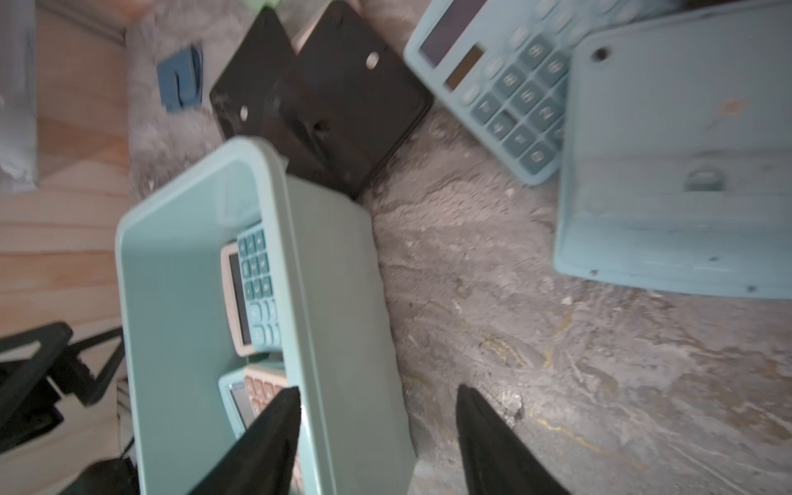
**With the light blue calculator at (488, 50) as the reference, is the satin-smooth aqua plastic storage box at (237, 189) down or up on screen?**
down

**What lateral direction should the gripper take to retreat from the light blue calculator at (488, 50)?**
left

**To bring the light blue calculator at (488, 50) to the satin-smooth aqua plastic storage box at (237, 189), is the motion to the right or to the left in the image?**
left

